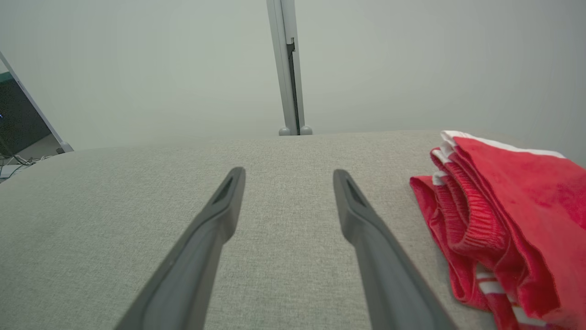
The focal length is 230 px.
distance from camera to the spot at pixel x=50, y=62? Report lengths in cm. 73.5
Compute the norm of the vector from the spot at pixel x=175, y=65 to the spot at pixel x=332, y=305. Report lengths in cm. 75.7
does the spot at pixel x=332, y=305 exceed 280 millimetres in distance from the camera no
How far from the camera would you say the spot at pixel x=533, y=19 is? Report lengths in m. 0.498
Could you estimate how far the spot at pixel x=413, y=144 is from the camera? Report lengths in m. 0.365
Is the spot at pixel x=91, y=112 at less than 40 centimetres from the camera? no
